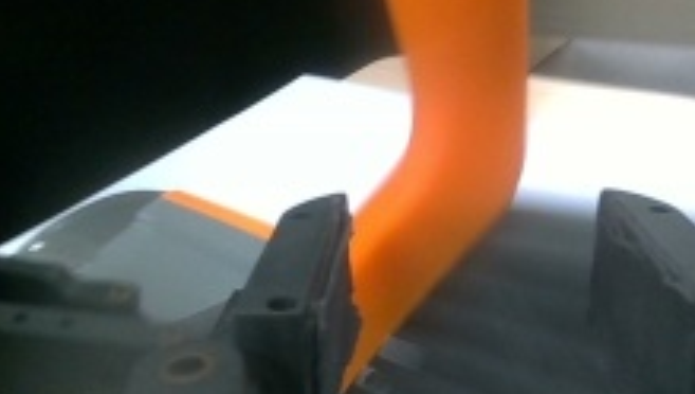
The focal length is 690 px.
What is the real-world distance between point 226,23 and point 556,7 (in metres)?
0.957

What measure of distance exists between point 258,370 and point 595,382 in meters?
0.229

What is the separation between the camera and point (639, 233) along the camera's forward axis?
84mm

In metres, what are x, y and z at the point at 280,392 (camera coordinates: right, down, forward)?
(-0.007, 0.021, 0.075)

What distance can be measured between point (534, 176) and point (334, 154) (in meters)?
0.155

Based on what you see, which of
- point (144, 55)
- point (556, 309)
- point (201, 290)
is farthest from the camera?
point (144, 55)

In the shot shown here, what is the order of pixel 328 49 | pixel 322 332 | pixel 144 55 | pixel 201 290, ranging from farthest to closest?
pixel 328 49 → pixel 144 55 → pixel 201 290 → pixel 322 332

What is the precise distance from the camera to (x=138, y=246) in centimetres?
45.3

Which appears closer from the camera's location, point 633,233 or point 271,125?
point 633,233

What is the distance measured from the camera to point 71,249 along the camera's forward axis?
1.486 ft

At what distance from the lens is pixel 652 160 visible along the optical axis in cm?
38.9

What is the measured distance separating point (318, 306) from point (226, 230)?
0.366 m

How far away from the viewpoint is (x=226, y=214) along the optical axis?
1.492 feet

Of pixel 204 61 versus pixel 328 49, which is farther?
pixel 328 49

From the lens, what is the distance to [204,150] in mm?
564

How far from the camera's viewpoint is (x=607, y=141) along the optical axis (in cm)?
41.9

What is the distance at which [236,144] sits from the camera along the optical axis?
560 mm

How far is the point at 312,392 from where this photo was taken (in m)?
0.075

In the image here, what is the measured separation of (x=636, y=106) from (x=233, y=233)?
0.980 ft

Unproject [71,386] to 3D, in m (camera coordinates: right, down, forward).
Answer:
(-0.066, 0.045, 0.171)

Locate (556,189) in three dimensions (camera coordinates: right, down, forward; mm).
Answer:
(121, -4, 389)

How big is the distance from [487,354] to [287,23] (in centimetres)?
77.7

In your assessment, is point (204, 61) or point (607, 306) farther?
point (204, 61)
